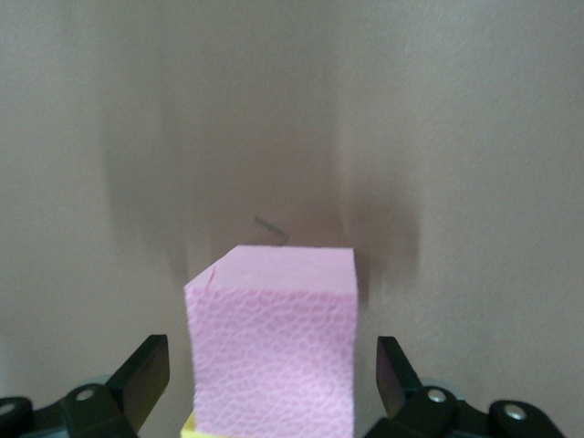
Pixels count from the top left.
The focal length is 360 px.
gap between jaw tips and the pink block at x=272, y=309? 5.7 centimetres
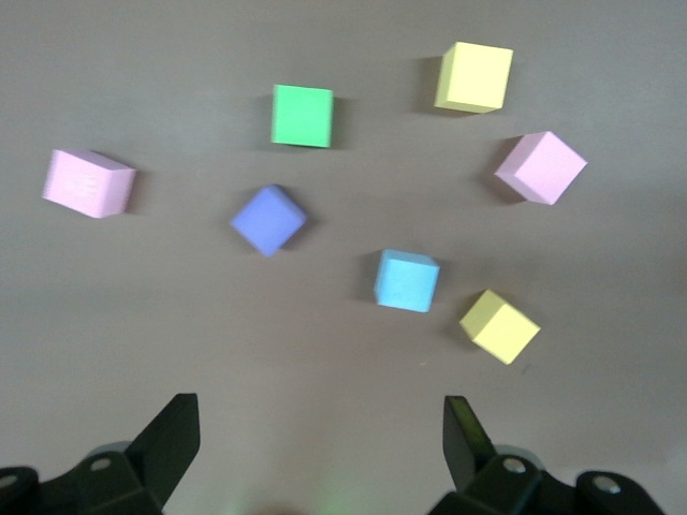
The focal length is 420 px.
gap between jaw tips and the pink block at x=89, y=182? 44.9 centimetres
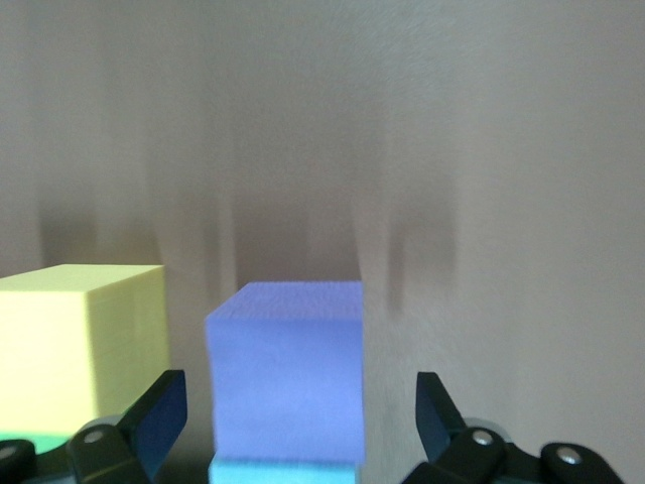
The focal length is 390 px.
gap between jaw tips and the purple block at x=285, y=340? 3.9 centimetres
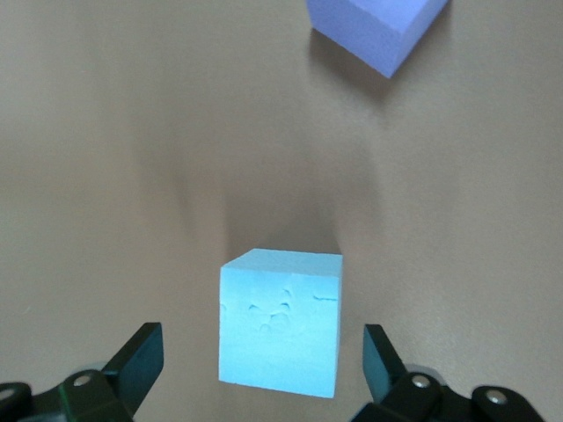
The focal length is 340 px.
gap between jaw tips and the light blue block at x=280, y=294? 2.5 centimetres
